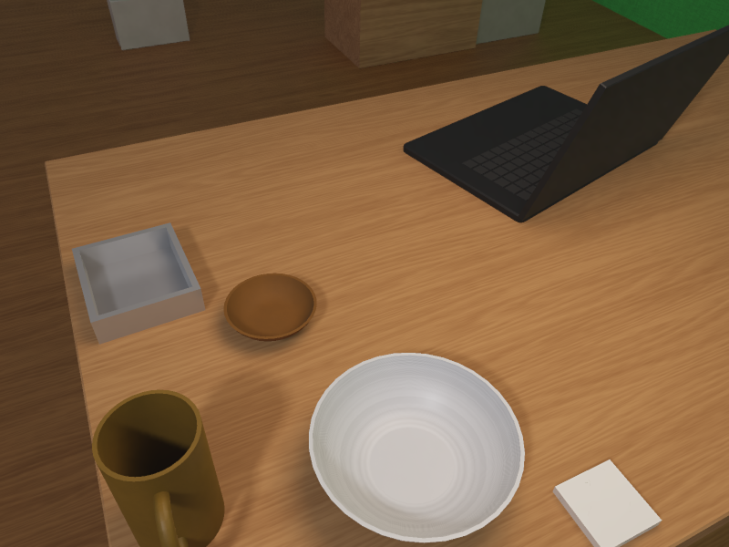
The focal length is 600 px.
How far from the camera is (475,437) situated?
508mm

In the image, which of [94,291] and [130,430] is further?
[94,291]

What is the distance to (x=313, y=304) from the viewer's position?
1.991ft

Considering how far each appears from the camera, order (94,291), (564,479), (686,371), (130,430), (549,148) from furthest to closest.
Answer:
(549,148) > (94,291) > (686,371) > (564,479) > (130,430)

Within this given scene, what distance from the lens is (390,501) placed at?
1.553ft

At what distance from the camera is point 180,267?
2.175 feet

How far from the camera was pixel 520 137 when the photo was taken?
886 millimetres

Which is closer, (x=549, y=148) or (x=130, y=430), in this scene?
(x=130, y=430)

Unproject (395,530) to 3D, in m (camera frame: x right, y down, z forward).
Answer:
(0.023, 0.187, 0.439)

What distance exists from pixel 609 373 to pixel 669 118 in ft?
1.461

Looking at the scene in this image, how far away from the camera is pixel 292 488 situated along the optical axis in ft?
1.590

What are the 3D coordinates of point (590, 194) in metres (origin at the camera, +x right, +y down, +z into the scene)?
(0.300, -0.105, 0.803)

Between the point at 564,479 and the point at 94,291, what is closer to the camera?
the point at 564,479

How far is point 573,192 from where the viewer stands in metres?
0.800

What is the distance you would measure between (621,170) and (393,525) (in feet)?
2.046

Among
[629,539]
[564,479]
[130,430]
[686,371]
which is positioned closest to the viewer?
[130,430]

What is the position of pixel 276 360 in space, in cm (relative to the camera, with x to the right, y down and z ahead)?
(-8.5, 8.4, 58.1)

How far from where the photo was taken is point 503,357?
591 millimetres

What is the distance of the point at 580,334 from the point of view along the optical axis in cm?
61.6

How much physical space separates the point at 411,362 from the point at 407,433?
0.200 feet

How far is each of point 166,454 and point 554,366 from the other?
0.360 metres

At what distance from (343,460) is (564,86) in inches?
32.22

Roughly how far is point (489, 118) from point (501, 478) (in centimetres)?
61.3
